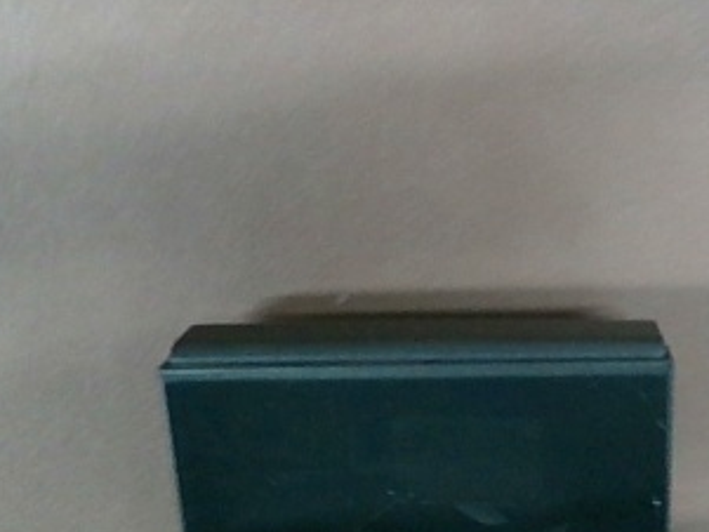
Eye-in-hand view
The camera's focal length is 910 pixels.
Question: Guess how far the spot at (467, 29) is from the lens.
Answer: 13.6 cm.

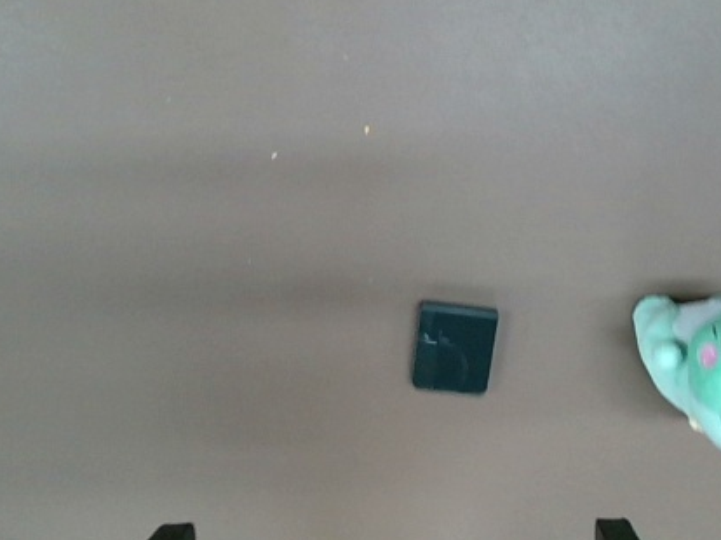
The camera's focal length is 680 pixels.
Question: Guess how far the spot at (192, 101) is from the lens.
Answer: 59.6 cm.

